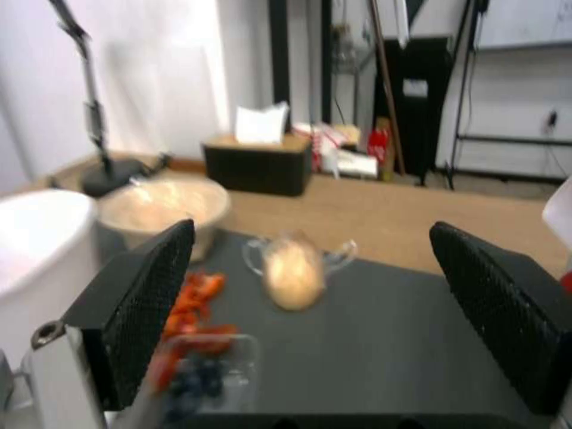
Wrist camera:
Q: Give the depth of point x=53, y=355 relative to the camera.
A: Point x=53, y=355 sits about 0.063 m away.
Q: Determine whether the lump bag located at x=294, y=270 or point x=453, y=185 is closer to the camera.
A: the lump bag located at x=294, y=270
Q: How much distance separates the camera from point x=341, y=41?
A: About 1.596 m.
